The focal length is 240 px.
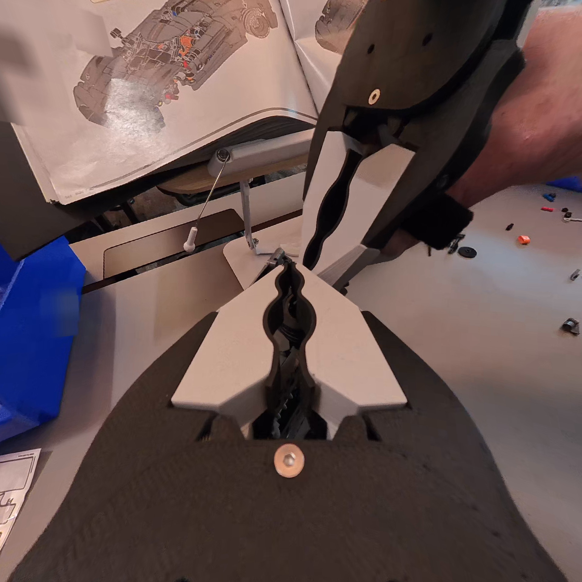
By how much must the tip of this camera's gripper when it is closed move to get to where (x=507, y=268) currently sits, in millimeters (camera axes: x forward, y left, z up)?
(185, -298, 15)

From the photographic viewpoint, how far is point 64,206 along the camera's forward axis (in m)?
0.209

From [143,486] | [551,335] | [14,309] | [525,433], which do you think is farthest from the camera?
[551,335]

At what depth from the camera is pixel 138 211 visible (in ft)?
7.079

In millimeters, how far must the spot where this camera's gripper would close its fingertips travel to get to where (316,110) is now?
199

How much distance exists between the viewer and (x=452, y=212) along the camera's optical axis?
0.111 meters

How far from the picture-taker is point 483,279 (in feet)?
1.075

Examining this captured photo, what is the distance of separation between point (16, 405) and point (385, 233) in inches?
12.36

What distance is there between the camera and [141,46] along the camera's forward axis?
207mm

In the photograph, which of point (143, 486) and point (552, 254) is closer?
point (143, 486)

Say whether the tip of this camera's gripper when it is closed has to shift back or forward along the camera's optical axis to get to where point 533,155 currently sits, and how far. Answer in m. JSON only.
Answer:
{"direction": "back", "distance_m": 0.051}

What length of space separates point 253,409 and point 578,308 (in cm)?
40.8

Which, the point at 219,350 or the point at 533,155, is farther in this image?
the point at 533,155

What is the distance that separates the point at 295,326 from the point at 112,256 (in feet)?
1.441

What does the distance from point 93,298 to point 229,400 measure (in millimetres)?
414

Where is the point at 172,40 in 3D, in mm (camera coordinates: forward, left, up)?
(208, 101, 214)

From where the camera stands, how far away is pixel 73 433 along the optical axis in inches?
9.37

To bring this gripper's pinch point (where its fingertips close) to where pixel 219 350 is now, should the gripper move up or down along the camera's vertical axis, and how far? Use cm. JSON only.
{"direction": "down", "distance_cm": 3.5}

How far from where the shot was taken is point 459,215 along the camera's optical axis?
11.1 cm

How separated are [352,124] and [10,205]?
277 mm

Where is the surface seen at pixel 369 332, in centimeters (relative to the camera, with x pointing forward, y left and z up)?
(8.5, -2.7, -1.5)

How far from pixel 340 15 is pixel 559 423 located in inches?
16.65

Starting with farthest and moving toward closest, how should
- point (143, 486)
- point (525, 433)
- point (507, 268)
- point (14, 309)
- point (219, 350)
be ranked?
point (507, 268), point (14, 309), point (525, 433), point (219, 350), point (143, 486)

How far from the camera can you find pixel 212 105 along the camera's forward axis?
8.09 inches

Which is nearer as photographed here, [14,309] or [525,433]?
[525,433]

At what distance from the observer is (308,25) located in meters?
0.237

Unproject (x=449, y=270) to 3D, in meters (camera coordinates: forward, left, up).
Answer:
(0.344, -0.222, 0.028)
